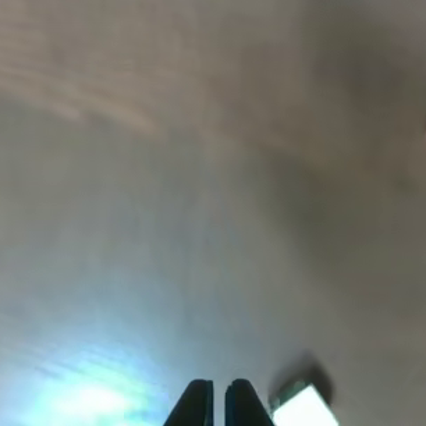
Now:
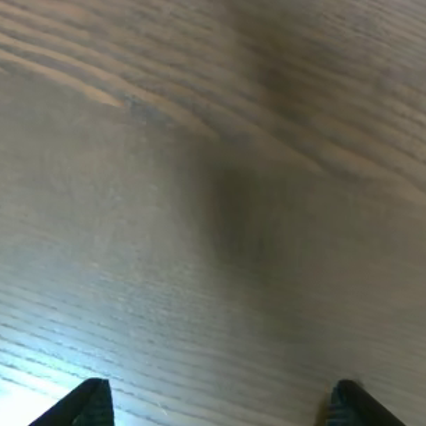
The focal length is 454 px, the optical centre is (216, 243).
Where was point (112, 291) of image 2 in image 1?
[79, 275]
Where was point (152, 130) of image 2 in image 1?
[109, 133]
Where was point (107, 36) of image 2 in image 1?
[68, 56]
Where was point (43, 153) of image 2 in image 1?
[18, 161]
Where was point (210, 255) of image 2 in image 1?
[165, 240]
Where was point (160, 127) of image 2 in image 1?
[116, 130]
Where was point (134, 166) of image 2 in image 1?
[94, 166]
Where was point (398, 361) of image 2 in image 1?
[350, 332]
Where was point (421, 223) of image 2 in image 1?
[368, 199]
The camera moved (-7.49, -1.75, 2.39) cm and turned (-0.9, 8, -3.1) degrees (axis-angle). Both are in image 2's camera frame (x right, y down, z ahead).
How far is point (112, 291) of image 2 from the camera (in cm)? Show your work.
Same point in image 1: (79, 275)
Lens distortion: small
Without the rotation = (79, 275) rotated by (0.9, -8, 3.1) degrees = (5, 260)
Disparity in x = 5 - 112 = -107 px
Pixels from centre = 5 - 216 = -211 px
Depth = (focal length * move right - pixels from centre * move ahead) / disparity = (454 * (-7.49) - (-211) * 2.39) / (-107) = (-3400.46 - (-504.29)) / (-107) = -2896.17 / (-107) = 27.1 cm
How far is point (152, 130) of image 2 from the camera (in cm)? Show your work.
Same point in image 1: (109, 133)
Lens distortion: small
Without the rotation = (109, 133) rotated by (0.9, -8, 3.1) degrees = (46, 113)
Disparity in x = 46 - 152 = -106 px
Pixels from centre = 46 - 216 = -170 px
Depth = (focal length * move right - pixels from centre * move ahead) / disparity = (454 * (-7.49) - (-170) * 2.39) / (-106) = (-3400.46 - (-406.3)) / (-106) = -2994.16 / (-106) = 28.2 cm
